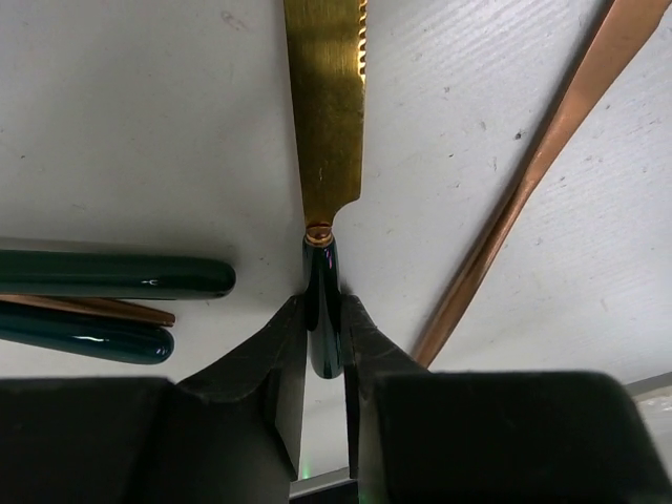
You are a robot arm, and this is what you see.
- depth at the surface at 80,197: 10 centimeters.
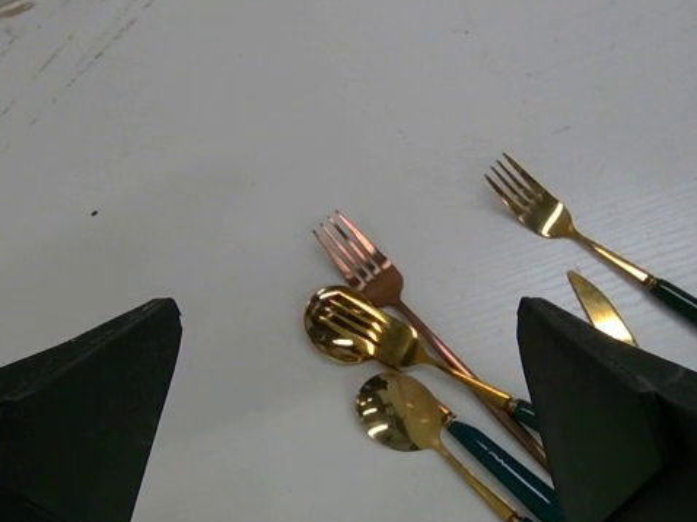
- depth at the surface at 78,115: 42 centimeters.
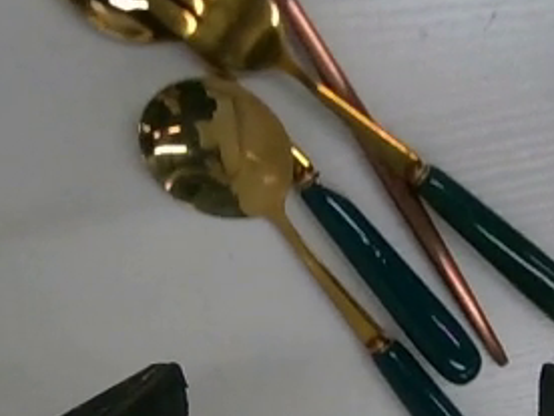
- depth at the surface at 534,268: 24 centimeters.
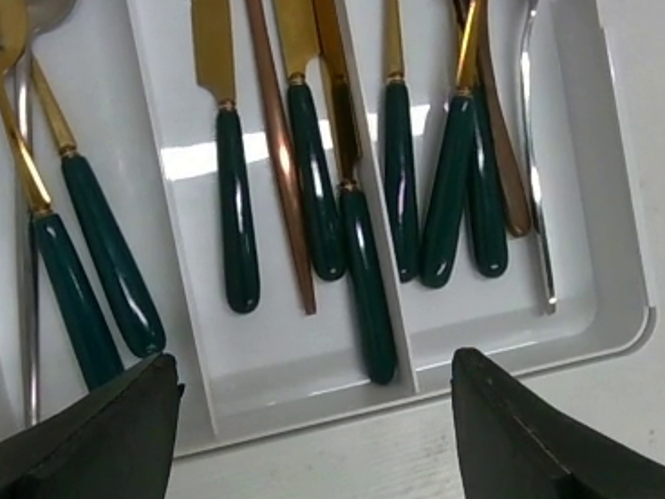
- depth at the surface at 528,463: 9 centimeters.
